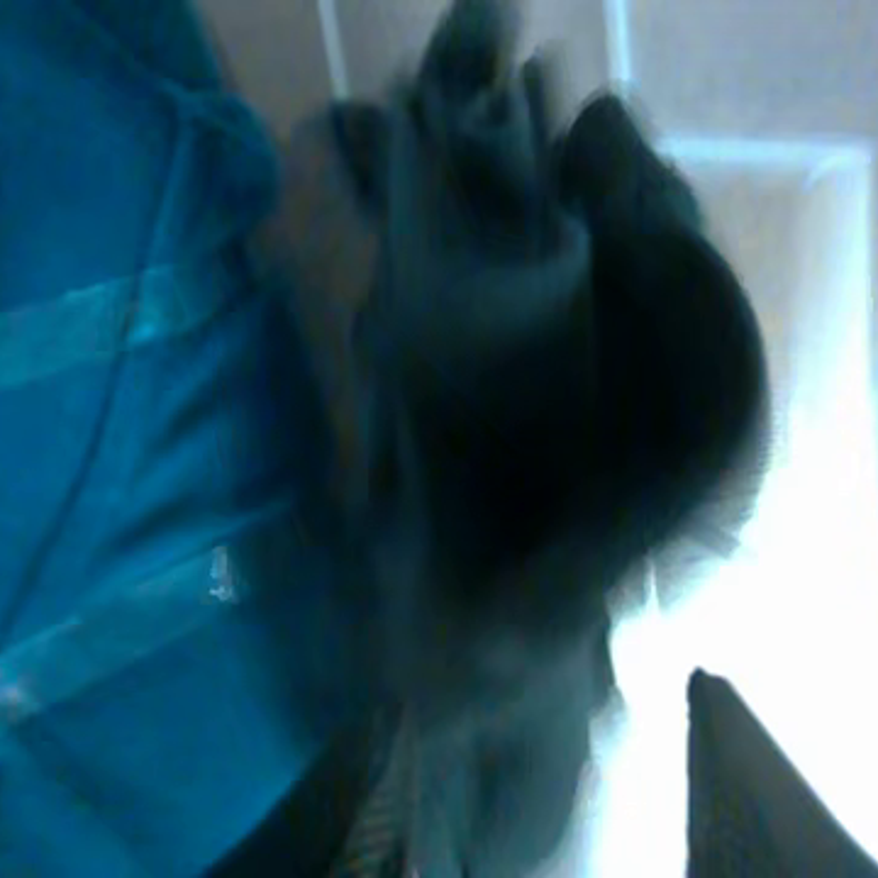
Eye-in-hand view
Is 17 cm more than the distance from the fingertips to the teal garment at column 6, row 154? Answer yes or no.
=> Yes.
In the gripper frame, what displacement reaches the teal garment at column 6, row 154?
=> 8.4 cm left, 6.0 cm up, 6.3 cm forward.
